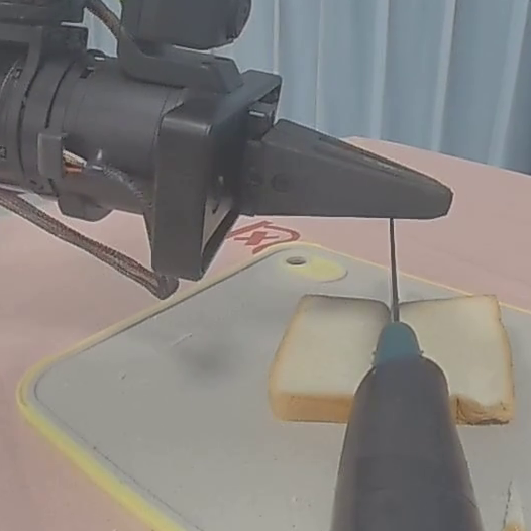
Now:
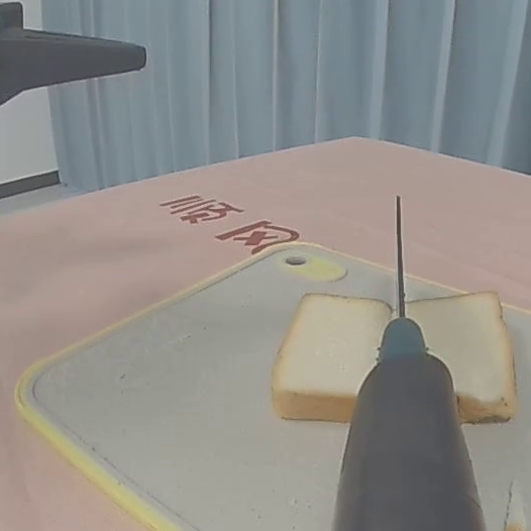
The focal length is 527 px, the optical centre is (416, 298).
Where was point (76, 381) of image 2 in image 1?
[77, 380]
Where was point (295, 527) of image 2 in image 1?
[295, 525]
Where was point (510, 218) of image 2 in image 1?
[510, 218]
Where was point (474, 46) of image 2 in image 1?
[475, 46]
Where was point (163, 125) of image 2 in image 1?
hidden
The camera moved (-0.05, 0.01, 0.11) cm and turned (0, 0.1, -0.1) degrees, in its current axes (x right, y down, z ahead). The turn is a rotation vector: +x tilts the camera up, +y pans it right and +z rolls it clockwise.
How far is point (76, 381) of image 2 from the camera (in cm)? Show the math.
Same point in image 1: (77, 380)
Lens distortion: too large to triangulate
Depth ≈ 19.7 cm
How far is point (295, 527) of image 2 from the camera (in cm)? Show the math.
Same point in image 1: (295, 525)
Lens distortion: too large to triangulate
Depth ≈ 15.0 cm
